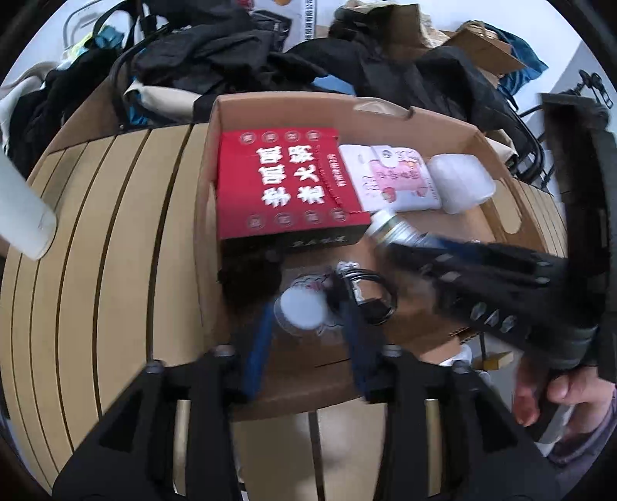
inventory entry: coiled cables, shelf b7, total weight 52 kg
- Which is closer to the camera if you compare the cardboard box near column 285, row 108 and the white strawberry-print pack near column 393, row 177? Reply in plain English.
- Of the white strawberry-print pack near column 393, row 177 and the cardboard box near column 285, row 108, the one nearer the lens is the cardboard box.
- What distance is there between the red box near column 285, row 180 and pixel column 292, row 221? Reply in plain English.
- In the real scene, the red box near column 285, row 180 and pixel column 292, row 221 are separated by 0.034 m, point to point.
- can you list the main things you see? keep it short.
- red box, pink-printed white pack, clear container, black cable, brown box, slatted table, black bags, a hand
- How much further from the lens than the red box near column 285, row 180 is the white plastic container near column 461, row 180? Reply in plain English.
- The offset in depth of the white plastic container near column 461, row 180 relative to the red box near column 285, row 180 is 0.041 m.
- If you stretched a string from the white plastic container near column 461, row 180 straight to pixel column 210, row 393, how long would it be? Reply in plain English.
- distance from the white plastic container near column 461, row 180 to pixel column 210, row 393 is roughly 0.266 m
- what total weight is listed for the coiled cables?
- the coiled cables are listed at 52 kg in total.
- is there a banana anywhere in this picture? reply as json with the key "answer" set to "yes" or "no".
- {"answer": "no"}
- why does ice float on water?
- ice floats because it's less dense than liquid water.
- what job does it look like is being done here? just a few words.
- sorting small items in a box
